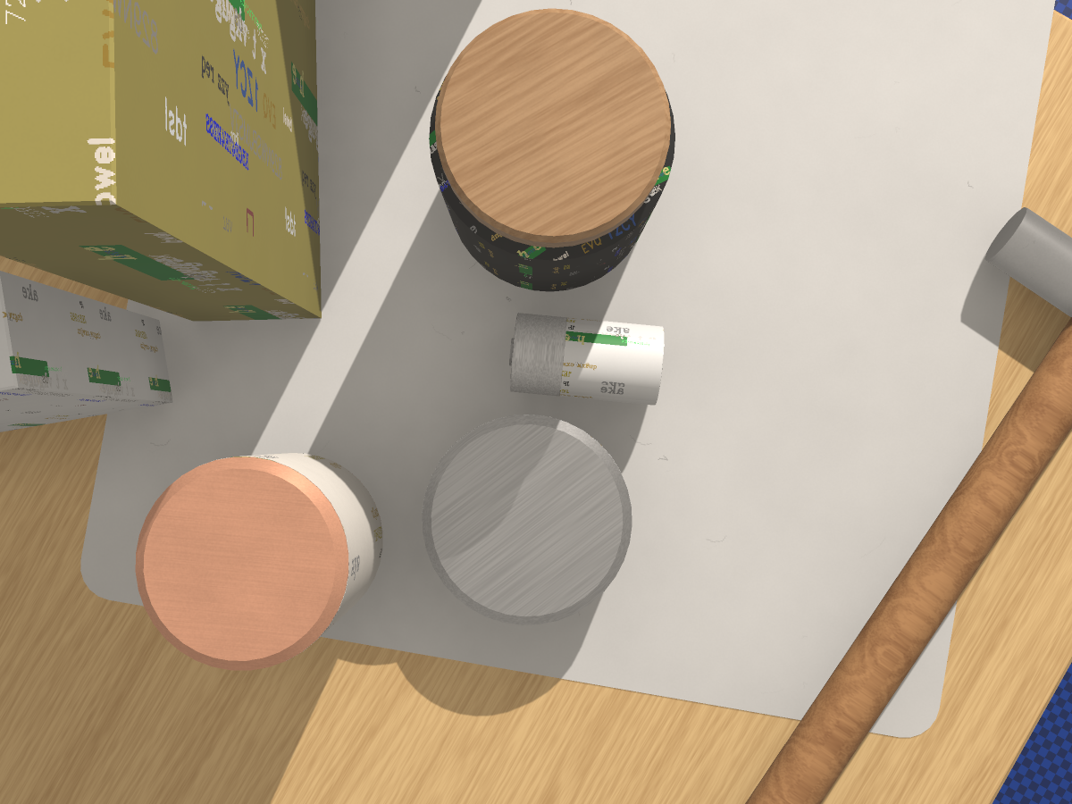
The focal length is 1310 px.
Give me the range from the camera to the jar seen at 551,147. A rough figure will do. Reply in plain English. Looks like 44 cm.
Give me the range from the camera to the battery seen at 586,358. A rough figure will do. Reply in plain English. Looks like 53 cm.
Give me the range from the camera to the spot at pixel 712,711. A rough figure will do. Reply in plain English. Looks like 56 cm.
Give me the range from the camera to the spot at pixel 588,461. A rough figure will do. Reply in plain English. Looks like 52 cm.
